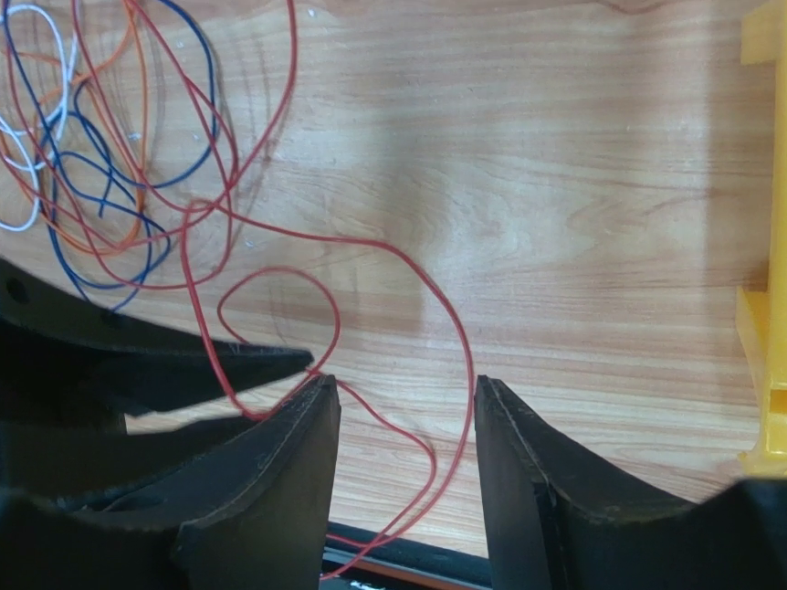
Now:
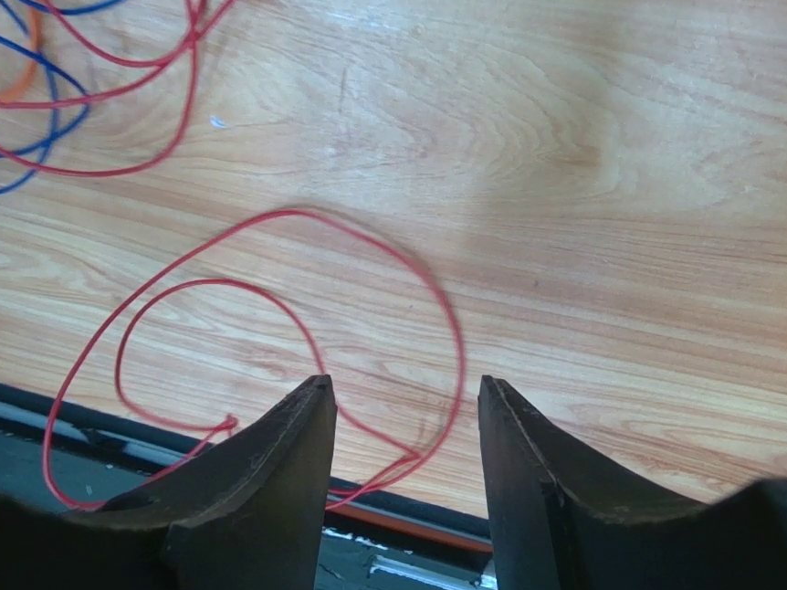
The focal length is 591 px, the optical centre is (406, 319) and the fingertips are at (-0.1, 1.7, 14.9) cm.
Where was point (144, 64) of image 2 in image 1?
[200, 209]
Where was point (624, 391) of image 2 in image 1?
[572, 415]
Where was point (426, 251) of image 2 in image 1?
[398, 316]
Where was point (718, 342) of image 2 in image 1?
[631, 361]
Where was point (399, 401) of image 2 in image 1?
[401, 448]
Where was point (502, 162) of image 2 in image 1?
[436, 241]
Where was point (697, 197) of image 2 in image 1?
[576, 246]
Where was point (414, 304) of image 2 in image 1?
[396, 360]
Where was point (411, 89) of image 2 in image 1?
[367, 201]
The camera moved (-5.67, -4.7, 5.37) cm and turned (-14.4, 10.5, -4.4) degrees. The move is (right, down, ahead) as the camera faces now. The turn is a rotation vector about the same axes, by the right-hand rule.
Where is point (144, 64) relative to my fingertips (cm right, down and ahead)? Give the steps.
In image 1: (200, 209)
Lens distortion: small
Corrected for the turn = (200, 209) rotated by (14.4, -10.5, 4.4) degrees = (59, 1)
Shift in x = 59 − 144 = -85 px
Pixels from centre = 59 − 406 = -347 px
Depth = (focal length × move right − pixels from centre × move ahead) ÷ shift = (591 × (-5.67) − (-347) × 5.37) ÷ (-85) = (-3350.97 − (-1863.39)) ÷ (-85) = -1487.58 ÷ (-85) = 17.5 cm
Right of the camera = (x − centre x) × depth ÷ focal length = (144 − 406) × 17.5 ÷ 591 = -7.8 cm
Down from the camera = (y − centre y) × depth ÷ focal length = (64 − 319) × 17.5 ÷ 591 = -7.6 cm
Offset = (right, down, depth) − fingertips = (-7.8, -7.6, 17.5) − (-0.1, 1.7, 14.9) = (-7.7, -9.3, 2.6) cm
Is that point where the fingertips would close? no
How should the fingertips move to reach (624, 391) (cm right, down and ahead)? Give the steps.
In image 1: (572, 415)
Lens distortion: small
Corrected for the turn = (572, 415) rotated by (14.4, -10.5, 4.4) degrees = (456, 272)
Shift in x = 456 − 624 = -168 px
Pixels from centre = 456 − 406 = 50 px
Depth = (focal length × move right − pixels from centre × move ahead) ÷ shift = (591 × (-5.67) − 50 × 5.37) ÷ (-168) = (-3350.97 − 268.5) ÷ (-168) = -3619.47 ÷ (-168) = 21.5 cm
Right of the camera = (x − centre x) × depth ÷ focal length = (624 − 406) × 21.5 ÷ 591 = 7.9 cm
Down from the camera = (y − centre y) × depth ÷ focal length = (391 − 319) × 21.5 ÷ 591 = 2.6 cm
Offset = (right, down, depth) − fingertips = (7.9, 2.6, 21.5) − (-0.1, 1.7, 14.9) = (8.0, 0.9, 6.6) cm
Is that point where the fingertips would close? no
